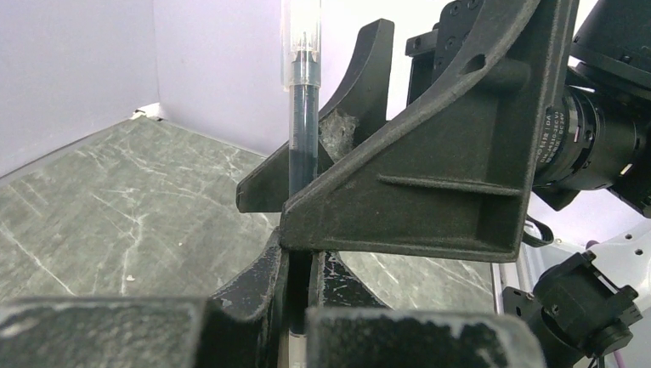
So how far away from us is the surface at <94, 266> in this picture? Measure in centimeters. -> approximately 43.5 centimeters
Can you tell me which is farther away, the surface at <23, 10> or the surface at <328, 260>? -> the surface at <23, 10>
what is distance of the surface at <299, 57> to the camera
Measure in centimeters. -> approximately 11.8 centimeters
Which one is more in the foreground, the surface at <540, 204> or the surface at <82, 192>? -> the surface at <82, 192>
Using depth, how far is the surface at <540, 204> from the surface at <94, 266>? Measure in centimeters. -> approximately 70.9 centimeters
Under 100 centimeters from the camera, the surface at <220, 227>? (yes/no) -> yes
